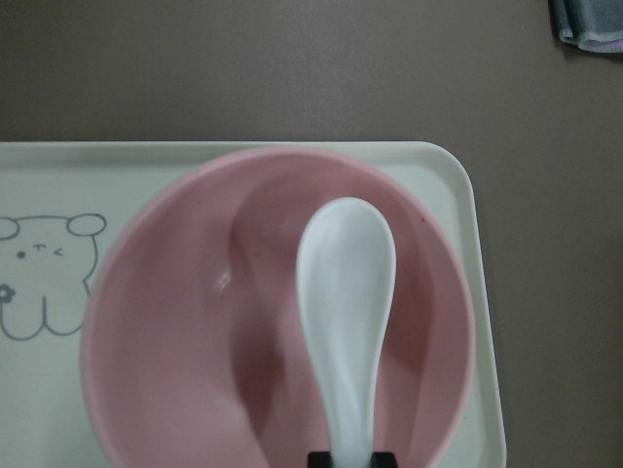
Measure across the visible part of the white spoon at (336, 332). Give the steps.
Actual size ≈ 2.8 cm
Edge pixels: (304, 332), (384, 332)
Size in pixels = 384 - 304 = 80 px
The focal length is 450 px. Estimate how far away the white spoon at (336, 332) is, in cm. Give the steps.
Distance = focal length · actual size / size in pixels = 450 · 2.8 / 80 = 15.8 cm
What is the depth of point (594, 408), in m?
0.296
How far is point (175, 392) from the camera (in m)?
0.179
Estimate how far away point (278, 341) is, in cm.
21.6
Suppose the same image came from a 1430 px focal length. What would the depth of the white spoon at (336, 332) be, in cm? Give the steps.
Distance = focal length · actual size / size in pixels = 1430 · 2.8 / 80 = 50.0 cm
